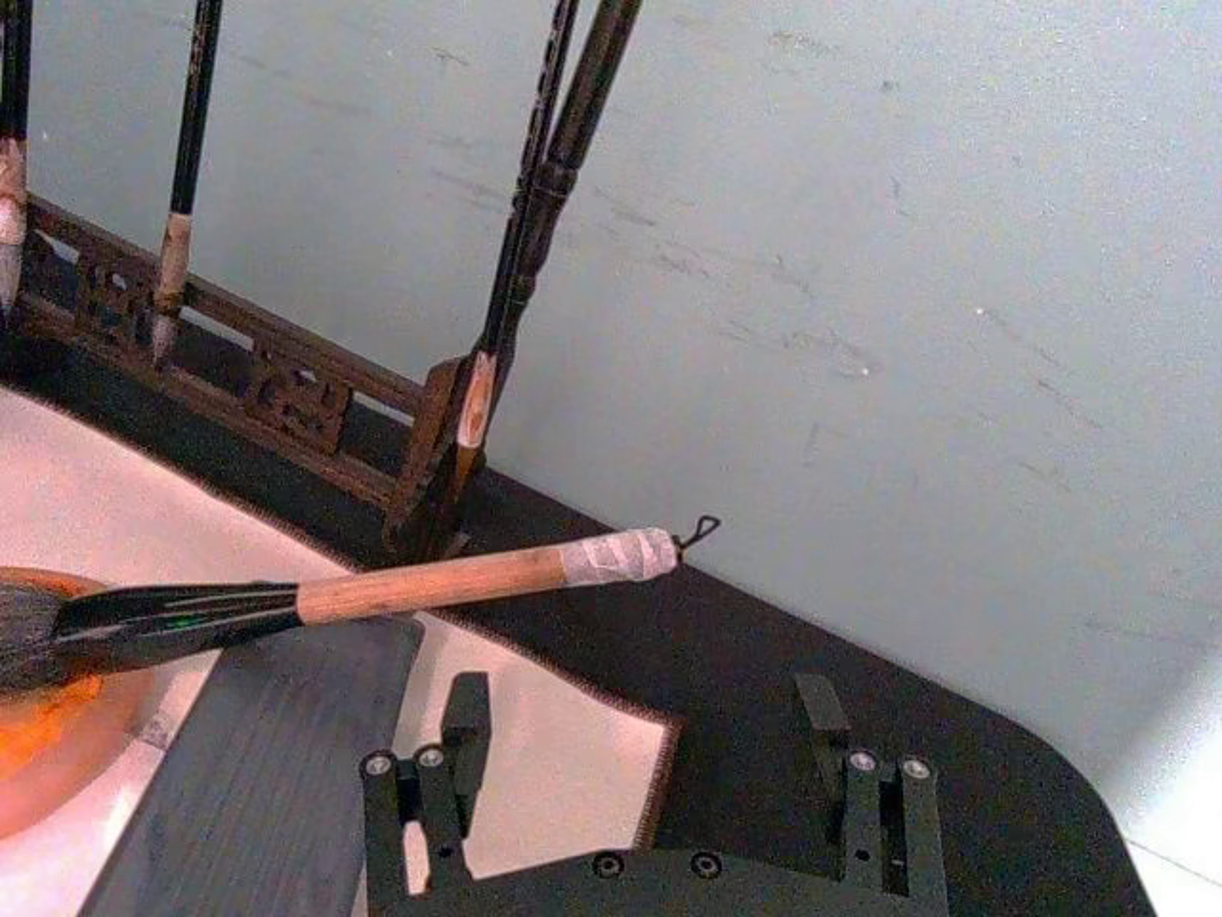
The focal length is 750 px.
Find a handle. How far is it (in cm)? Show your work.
Position in the image: (634, 554)
Edge pixels: (299, 600), (676, 549)
Size in the image = √((676 - 299)² + (600 - 549)²) = 380 px
Physical size ≈ 11.5 cm
Depth = focal length · physical size / size in the image = 750 · 11.5 / 380 = 22.7 cm
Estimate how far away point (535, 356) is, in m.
0.461
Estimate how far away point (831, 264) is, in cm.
39.6
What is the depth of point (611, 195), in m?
0.415
